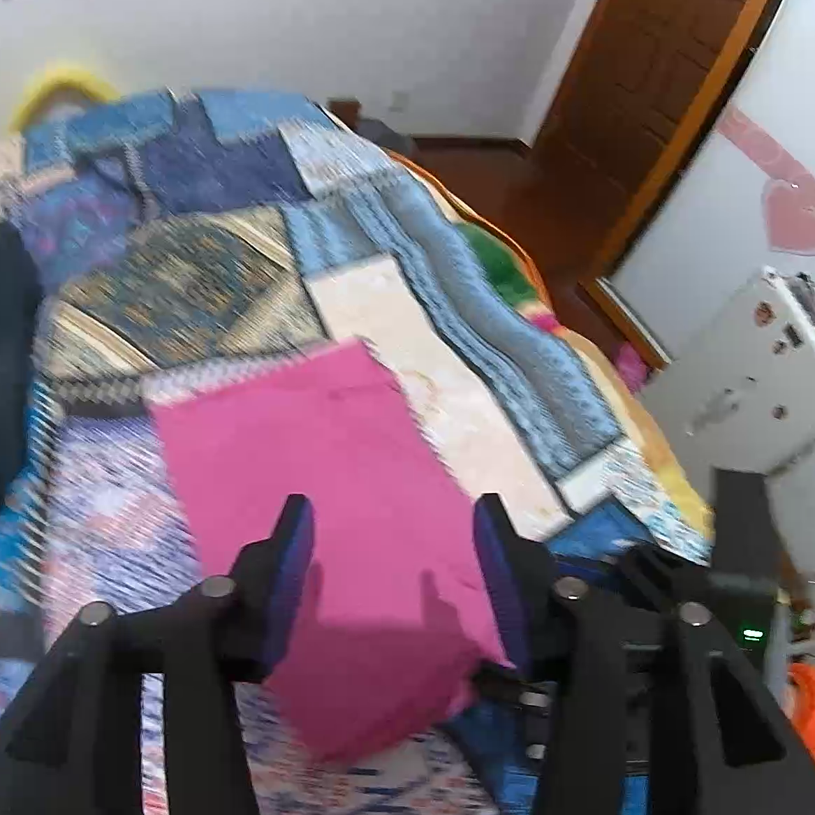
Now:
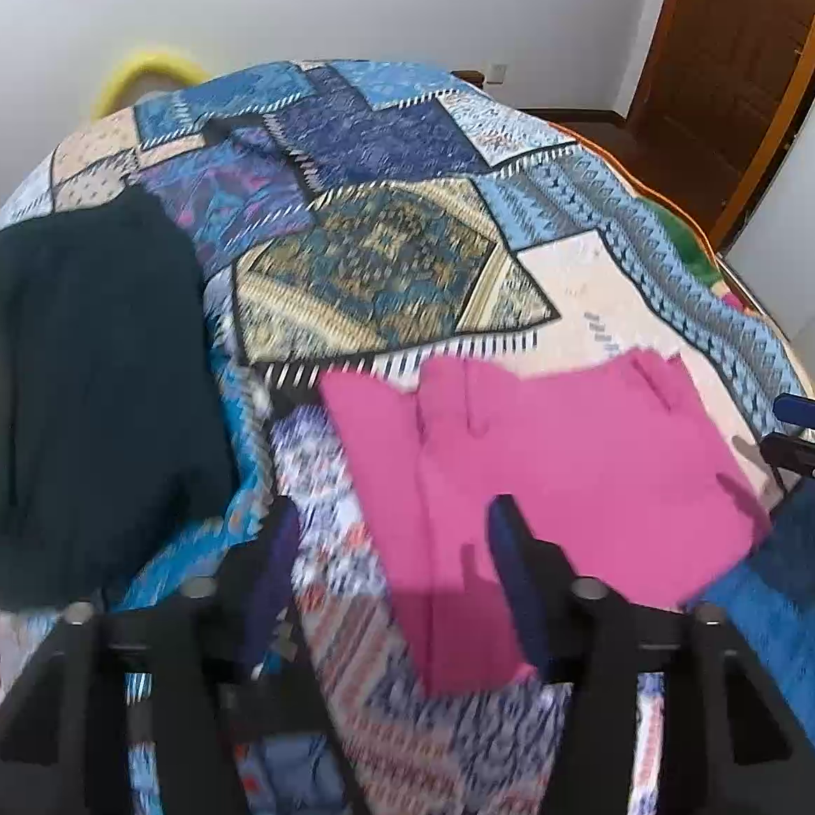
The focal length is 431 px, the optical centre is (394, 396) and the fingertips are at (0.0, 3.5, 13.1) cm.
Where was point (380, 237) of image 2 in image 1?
[171, 268]
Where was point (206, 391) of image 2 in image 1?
[15, 401]
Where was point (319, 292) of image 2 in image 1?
[109, 319]
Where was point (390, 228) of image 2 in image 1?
[182, 260]
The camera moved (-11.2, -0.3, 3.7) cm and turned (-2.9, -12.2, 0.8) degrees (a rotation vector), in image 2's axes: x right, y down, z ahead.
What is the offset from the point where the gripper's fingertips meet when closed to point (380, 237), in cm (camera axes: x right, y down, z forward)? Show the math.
Same point in image 1: (171, 268)
Lens distortion: too large to triangulate
Depth by eye ≈ 31.7 cm
Right of the camera ≈ -1.1 cm
Down from the camera ≈ -12.3 cm
Offset = (right, down, depth) − fingertips = (-1.1, -12.3, 31.7) − (0.0, 3.5, 13.1) = (-1.1, -15.8, 18.6) cm
If I closed now, would that point be between the fingertips? no
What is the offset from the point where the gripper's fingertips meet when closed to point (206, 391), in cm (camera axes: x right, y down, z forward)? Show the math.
Same point in image 1: (15, 401)
Lens distortion: too large to triangulate
Depth by eye ≈ 23.2 cm
Right of the camera ≈ -10.9 cm
Down from the camera ≈ -0.3 cm
Offset = (right, down, depth) − fingertips = (-10.9, -0.3, 23.2) − (0.0, 3.5, 13.1) = (-10.9, -3.8, 10.1) cm
If I closed now, would that point be between the fingertips? no
